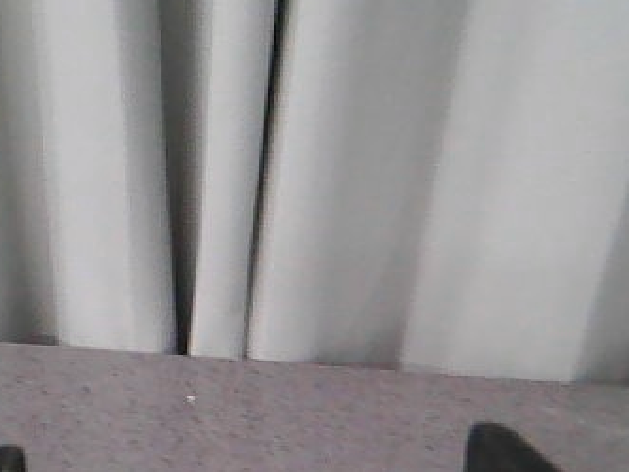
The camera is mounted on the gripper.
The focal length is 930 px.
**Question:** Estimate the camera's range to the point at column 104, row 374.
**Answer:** 65.7cm

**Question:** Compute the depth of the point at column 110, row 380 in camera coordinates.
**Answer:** 65.1cm

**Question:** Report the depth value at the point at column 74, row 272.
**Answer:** 66.3cm

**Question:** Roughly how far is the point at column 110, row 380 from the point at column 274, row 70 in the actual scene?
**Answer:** 24.7cm

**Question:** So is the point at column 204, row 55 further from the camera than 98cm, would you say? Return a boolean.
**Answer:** False

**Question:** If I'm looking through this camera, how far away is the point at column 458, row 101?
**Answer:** 62.0cm

